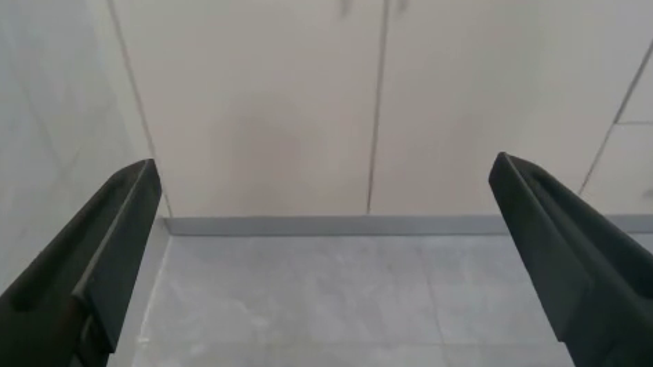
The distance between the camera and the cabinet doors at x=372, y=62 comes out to 73 cm.
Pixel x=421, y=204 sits 92 cm from the camera.
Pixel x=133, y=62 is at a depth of 70 cm.
